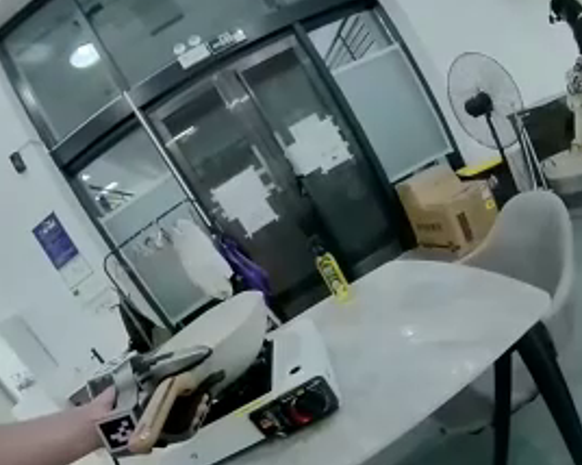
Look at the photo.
the spot at column 98, row 270 z distance from camera: 274 centimeters
distance camera to the table @ column 437, row 331: 53 centimeters
range to the spot at column 29, row 166: 268 centimeters
more remote of the grey chair @ column 539, row 250 and the spot at column 159, row 235: the spot at column 159, row 235
the spot at column 103, row 418 depth (from camera): 33 centimeters
